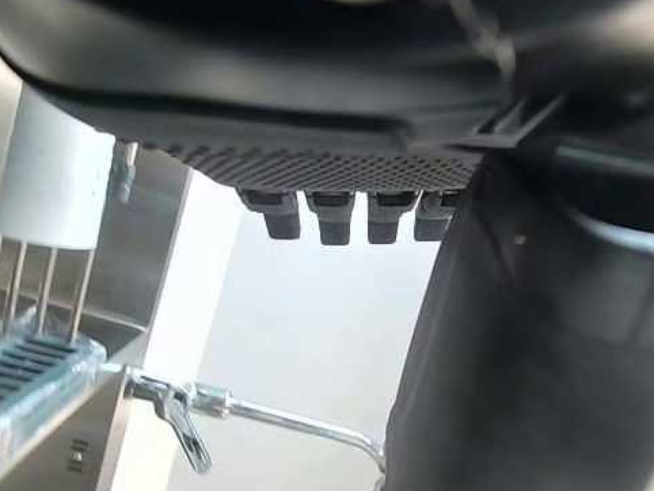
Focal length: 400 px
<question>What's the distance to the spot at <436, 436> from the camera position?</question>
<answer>6 centimeters</answer>
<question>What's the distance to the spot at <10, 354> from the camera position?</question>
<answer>34 centimeters</answer>
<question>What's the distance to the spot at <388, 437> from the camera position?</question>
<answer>8 centimeters</answer>
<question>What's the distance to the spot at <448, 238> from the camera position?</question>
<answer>7 centimeters</answer>
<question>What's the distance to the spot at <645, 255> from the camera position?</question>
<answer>4 centimeters</answer>
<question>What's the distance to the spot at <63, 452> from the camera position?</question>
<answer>51 centimeters</answer>
